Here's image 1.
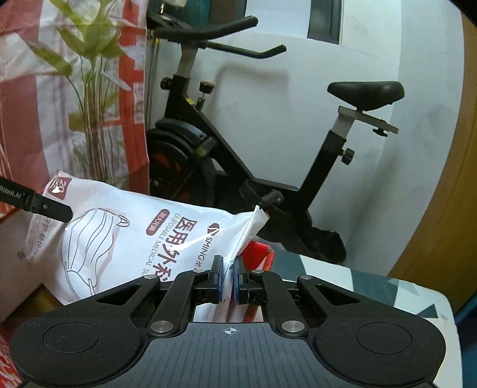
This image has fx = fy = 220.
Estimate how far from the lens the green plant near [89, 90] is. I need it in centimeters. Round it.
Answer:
47 cm
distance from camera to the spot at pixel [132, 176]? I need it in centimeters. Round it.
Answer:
75 cm
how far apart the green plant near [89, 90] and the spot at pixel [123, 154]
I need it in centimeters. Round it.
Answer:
26 cm
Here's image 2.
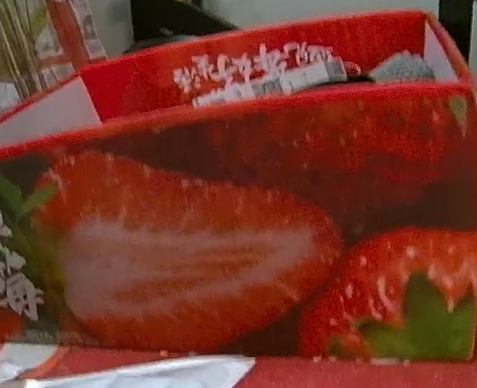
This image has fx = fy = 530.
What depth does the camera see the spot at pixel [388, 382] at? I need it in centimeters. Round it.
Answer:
22 cm
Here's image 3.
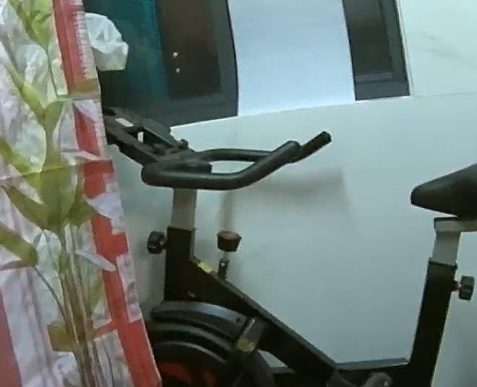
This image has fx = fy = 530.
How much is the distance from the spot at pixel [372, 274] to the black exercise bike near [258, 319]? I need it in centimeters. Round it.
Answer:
37 cm
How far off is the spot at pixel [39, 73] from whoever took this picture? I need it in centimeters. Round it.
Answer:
91 cm
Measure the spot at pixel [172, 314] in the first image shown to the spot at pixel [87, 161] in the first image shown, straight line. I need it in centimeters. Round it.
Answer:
66 cm
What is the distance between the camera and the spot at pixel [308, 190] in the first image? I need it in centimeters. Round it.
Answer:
71 cm
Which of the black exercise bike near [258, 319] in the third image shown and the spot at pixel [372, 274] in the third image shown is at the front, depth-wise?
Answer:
The black exercise bike near [258, 319] in the third image shown
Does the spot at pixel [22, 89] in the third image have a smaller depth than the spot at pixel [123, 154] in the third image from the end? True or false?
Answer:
False
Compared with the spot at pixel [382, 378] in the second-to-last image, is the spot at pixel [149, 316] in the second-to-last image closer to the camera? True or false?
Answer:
False
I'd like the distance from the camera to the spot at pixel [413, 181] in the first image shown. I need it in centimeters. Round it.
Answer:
45 cm
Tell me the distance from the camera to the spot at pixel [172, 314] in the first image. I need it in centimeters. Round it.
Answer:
6 cm
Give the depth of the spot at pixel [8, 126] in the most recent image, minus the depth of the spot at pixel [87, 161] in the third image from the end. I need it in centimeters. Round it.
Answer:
26 cm
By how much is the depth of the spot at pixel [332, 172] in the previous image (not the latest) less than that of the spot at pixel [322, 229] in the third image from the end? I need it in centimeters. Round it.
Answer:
87 cm
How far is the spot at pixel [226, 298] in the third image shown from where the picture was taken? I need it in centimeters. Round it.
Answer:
120 cm
